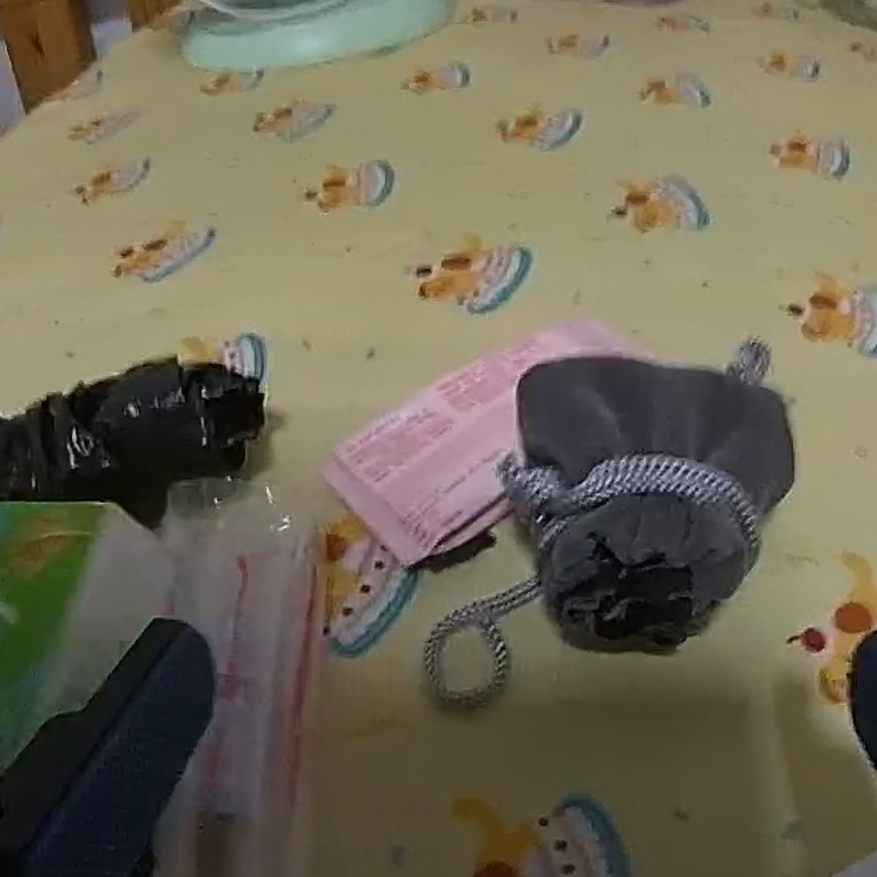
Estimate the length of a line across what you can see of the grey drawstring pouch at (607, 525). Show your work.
Real size ≈ 4.7 cm
Opposite edges: (507, 490), (745, 575)
Size in the image = √((745 - 507)² + (575 - 490)²) = 253 px
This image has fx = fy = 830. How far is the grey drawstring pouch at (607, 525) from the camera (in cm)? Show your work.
Depth = focal length × real size / size in the image = 830 × 4.7 / 253 = 15.4 cm
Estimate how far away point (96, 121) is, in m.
0.38
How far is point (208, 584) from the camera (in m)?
0.17
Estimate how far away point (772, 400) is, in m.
0.17
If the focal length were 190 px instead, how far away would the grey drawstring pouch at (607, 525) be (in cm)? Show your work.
Depth = focal length × real size / size in the image = 190 × 4.7 / 253 = 3.5 cm
